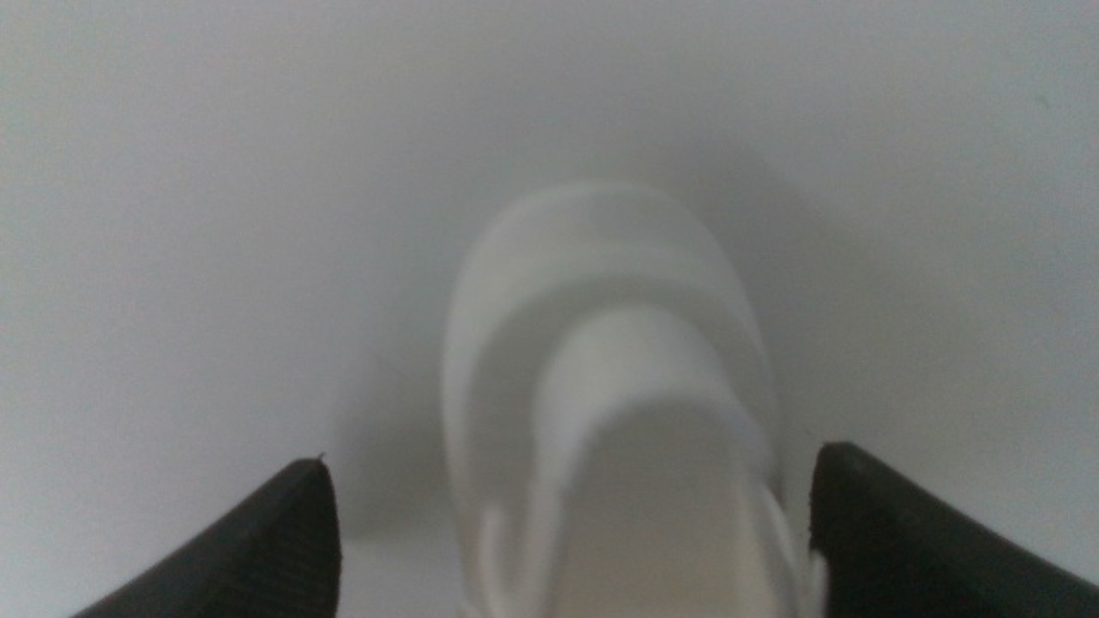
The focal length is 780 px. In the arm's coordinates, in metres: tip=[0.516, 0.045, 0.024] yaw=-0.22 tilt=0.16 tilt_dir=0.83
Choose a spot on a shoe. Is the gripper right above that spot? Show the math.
Shoe: at (610, 431)
Where the gripper would land: (581, 495)
Gap right in the image ~ 0.005 m
Gap up in the image ~ 0.010 m
Image right, in the arm's axes = (cos(yaw), sin(yaw)) = (cos(-0.22), sin(-0.22)) = (0.976, -0.218)
Image up, in the arm's axes = (-sin(yaw), cos(yaw)) = (0.218, 0.976)
Move = gap right * image right + gap up * image up = 0.005 * (0.976, -0.218) + 0.010 * (0.218, 0.976) = (0.007, 0.009) m
Target = tip + move = (0.516, 0.045) + (0.007, 0.009) = (0.523, 0.054) m
Distance to move = sqrt(0.007**2 + 0.009**2) = 0.011 m
Lined up (within 0.02 m)? 0.011 < 0.02, so yes
